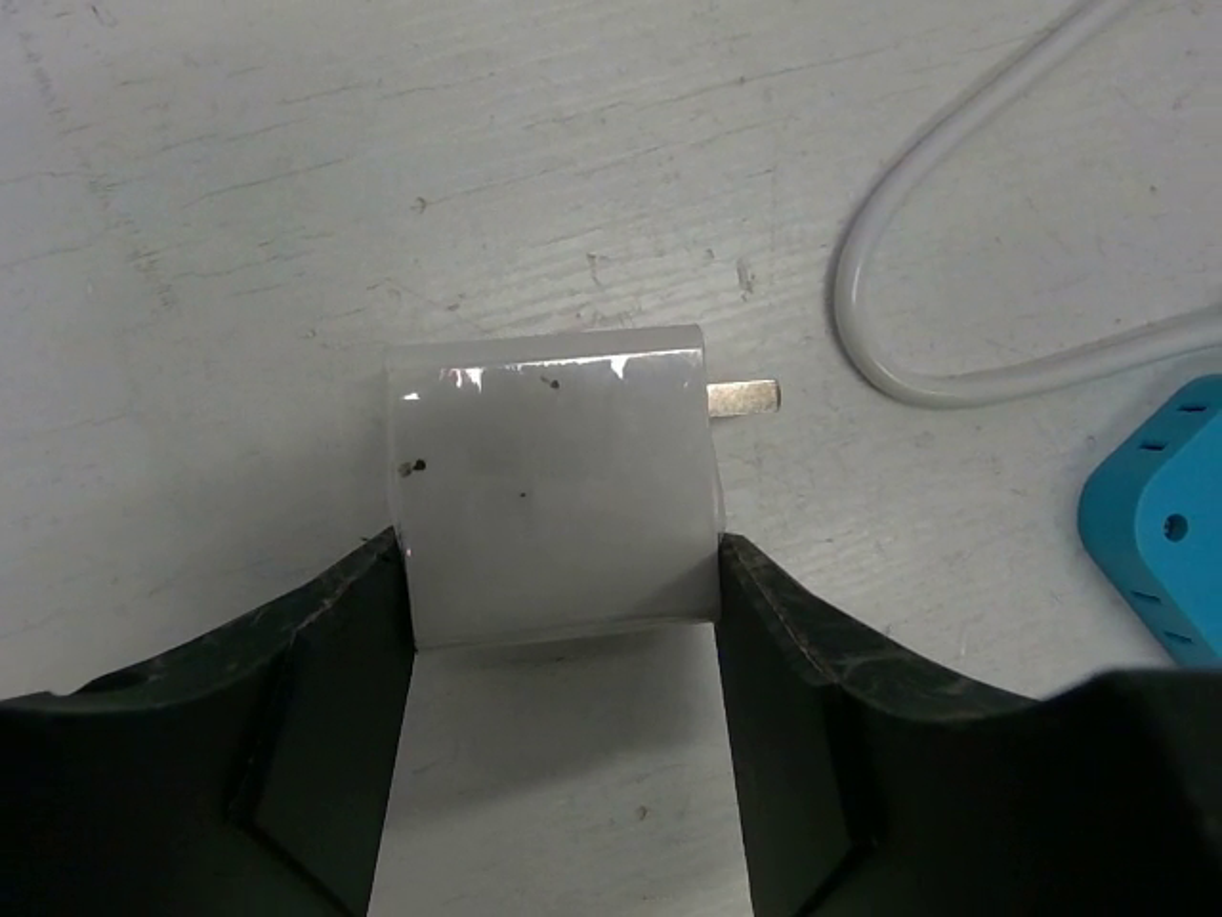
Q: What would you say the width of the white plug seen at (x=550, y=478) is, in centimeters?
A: I'd say 5.7 cm.
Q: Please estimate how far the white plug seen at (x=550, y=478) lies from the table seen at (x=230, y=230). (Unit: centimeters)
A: approx 8.4 cm
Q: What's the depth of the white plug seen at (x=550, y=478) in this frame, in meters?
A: Approximately 0.130 m.
